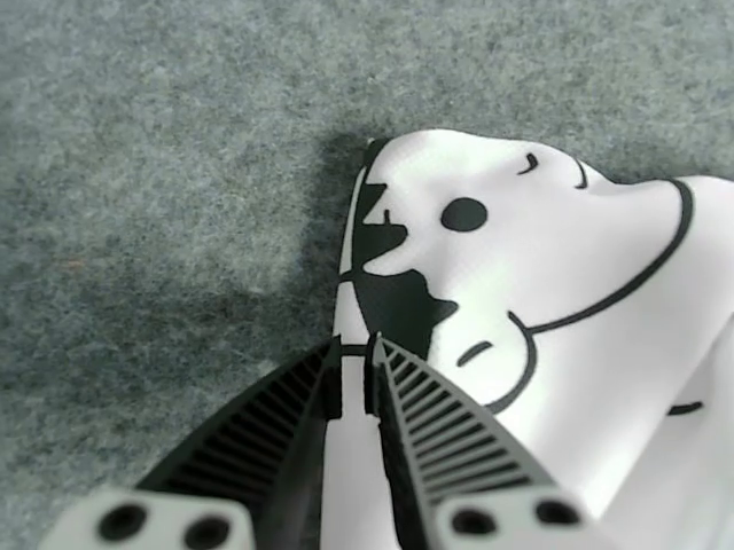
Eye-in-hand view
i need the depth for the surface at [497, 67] roughly 0.167 metres
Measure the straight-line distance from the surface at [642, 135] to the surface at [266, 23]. roughly 0.126 metres
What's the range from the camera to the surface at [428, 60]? roughly 0.165 metres
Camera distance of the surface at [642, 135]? roughly 0.171 metres
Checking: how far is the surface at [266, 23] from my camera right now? roughly 0.159 metres
